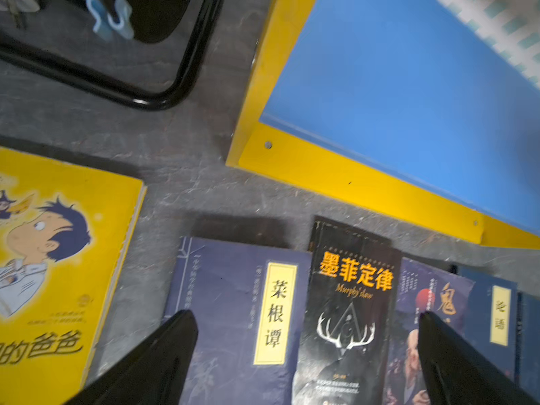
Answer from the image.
[request] How far should the hand move laterally to line up with the black book at (x=355, y=265) (cm)? Leave out the unit. Positive means left.
[reply] -7.2
[request] How far should the hand move laterally to line up with the yellow book at (x=58, y=211) (cm)? Leave out the unit. Positive means left.
[reply] +21.5
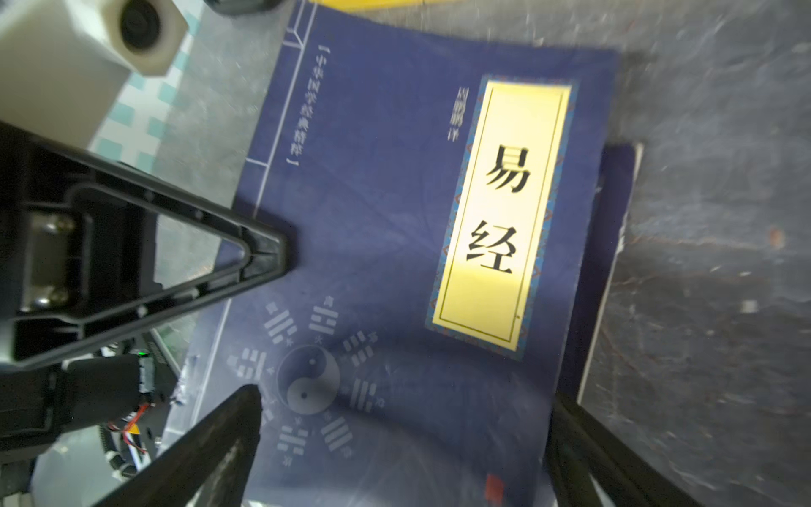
[request] How far should the hand move laterally to line up with the navy book at (x=420, y=171) (cm)? Leave out the unit. Count left as positive.
[reply] -0.7
[request] How far should the hand move laterally to line up with the yellow label at (x=522, y=117) (cm)? Leave out the unit. Positive means left.
[reply] -4.5
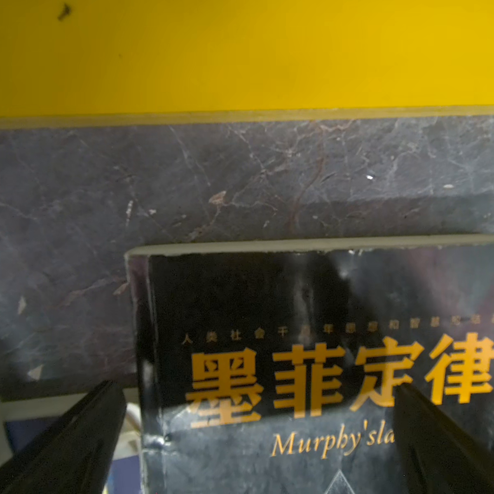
[request] How far should the hand move laterally to line up with the black book at (x=284, y=333) (cm)? Leave out the unit. Use signs: + is left.
[reply] -1.0
